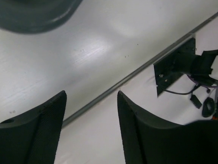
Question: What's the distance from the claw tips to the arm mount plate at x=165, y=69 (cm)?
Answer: Distance is 36.9 cm.

